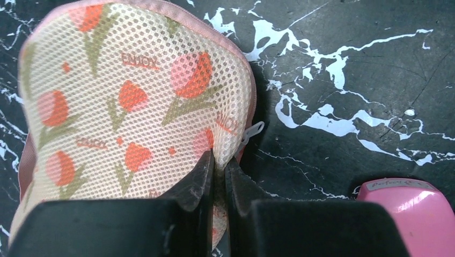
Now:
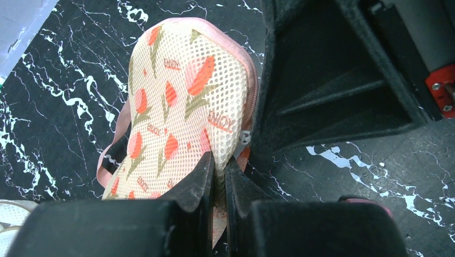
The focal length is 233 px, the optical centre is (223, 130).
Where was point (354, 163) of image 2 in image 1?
[361, 123]
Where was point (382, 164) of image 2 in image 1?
[410, 111]
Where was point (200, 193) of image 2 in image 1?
on the gripper
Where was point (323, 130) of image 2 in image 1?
moved
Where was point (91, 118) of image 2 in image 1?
[15, 156]
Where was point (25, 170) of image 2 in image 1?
out of view
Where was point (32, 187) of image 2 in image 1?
out of view
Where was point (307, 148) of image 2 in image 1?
[281, 119]
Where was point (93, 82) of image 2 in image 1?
out of view
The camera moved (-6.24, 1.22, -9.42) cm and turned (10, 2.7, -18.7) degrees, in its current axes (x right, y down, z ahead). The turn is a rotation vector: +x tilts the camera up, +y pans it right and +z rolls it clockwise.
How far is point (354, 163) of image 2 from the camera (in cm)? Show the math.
Same point in image 1: (361, 123)
Lens distortion: small
Without the rotation = (361, 123) rotated by (-10, -2.7, 18.7) degrees = (339, 206)
Shift in y = 206 - 163 = 43 px
Pixels from centre = 206 - 130 = 76 px
Depth = (focal length · move down - pixels from centre · move ahead) / shift = (233 · 1.22 - 76 · (-9.42)) / 43 = (284.26 - (-715.92)) / 43 = 1000.18 / 43 = 23.3 cm
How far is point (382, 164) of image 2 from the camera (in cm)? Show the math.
Same point in image 1: (410, 111)
Lens distortion: small
Without the rotation = (410, 111) rotated by (-10, -2.7, 18.7) degrees = (387, 210)
Shift in y = 210 - 164 = 46 px
Pixels from centre = 210 - 130 = 80 px
Depth = (focal length · move down - pixels from centre · move ahead) / shift = (233 · 1.22 - 80 · (-9.42)) / 46 = (284.26 - (-753.6)) / 46 = 1037.86 / 46 = 22.6 cm
